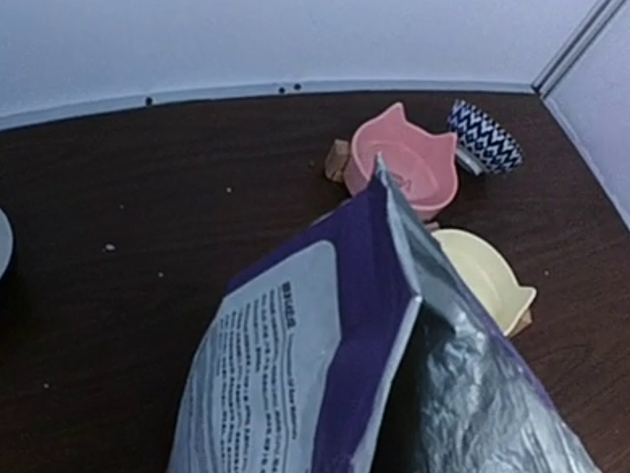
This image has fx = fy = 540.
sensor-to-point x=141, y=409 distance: 406 millimeters
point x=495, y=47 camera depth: 803 millimeters
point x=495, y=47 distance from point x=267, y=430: 779 millimeters
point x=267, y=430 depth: 190 millimeters
